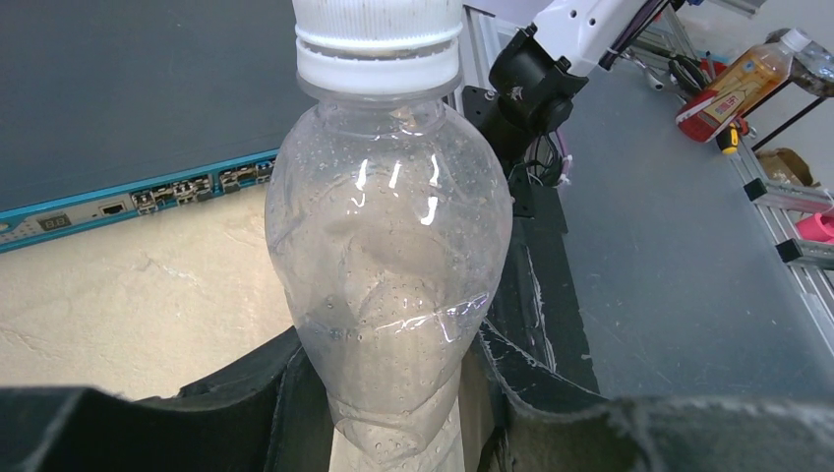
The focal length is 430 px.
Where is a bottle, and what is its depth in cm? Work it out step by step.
Position in the image: (756, 73)
Edge pixels: (730, 66), (758, 101)
Size in the image = sqrt((758 - 730)^2 + (101 - 66)^2) = 45 px
Real size: about 6.9 cm
Distance = focal length * real size / size in the image = 430 * 6.9 / 45 = 65.9 cm
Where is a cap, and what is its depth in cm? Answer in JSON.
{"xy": [375, 44], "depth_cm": 6.8}
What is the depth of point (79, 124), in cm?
32.4
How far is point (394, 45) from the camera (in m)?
0.07
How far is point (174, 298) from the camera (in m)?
0.33
